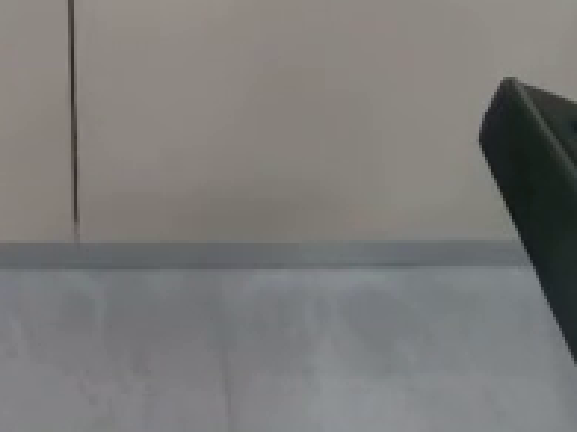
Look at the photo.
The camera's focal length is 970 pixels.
<question>In three-dimensional space, how far apart are the spot at pixel column 196, row 389 and the spot at pixel column 409, row 418?
1) 0.168 m
2) 0.047 m
3) 0.089 m
4) 0.316 m</question>
<answer>1) 0.168 m</answer>
<question>From the spot at pixel column 202, row 350, how far is the spot at pixel column 232, row 409?
1) 0.432 m
2) 0.056 m
3) 0.219 m
4) 0.111 m</question>
<answer>2) 0.056 m</answer>
<question>How far away from the viewer does the spot at pixel column 235, row 152 sit?
1) 0.350 m
2) 0.678 m</question>
<answer>2) 0.678 m</answer>
<question>Not the pixel distance, the real one: how far is the spot at pixel column 374, row 39 from the spot at pixel column 235, row 152?
1) 0.251 m
2) 0.353 m
3) 0.178 m
4) 0.126 m</question>
<answer>4) 0.126 m</answer>
<question>How far from the camera would you say the spot at pixel column 409, row 418 is?
1) 0.807 m
2) 0.539 m
3) 0.360 m</question>
<answer>1) 0.807 m</answer>
<question>Given the spot at pixel column 202, row 350 and the spot at pixel column 374, row 39, return the one closer to the camera.
1) the spot at pixel column 202, row 350
2) the spot at pixel column 374, row 39</question>
<answer>2) the spot at pixel column 374, row 39</answer>
<question>Need to know the nearer one: the spot at pixel column 232, row 409 or the spot at pixel column 315, row 31.
1) the spot at pixel column 315, row 31
2) the spot at pixel column 232, row 409</question>
<answer>1) the spot at pixel column 315, row 31</answer>
<question>If I'm looking through this camera, how far away is the spot at pixel column 196, row 389?
1) 0.783 m
2) 1.665 m
3) 7.524 m
4) 3.539 m</question>
<answer>1) 0.783 m</answer>
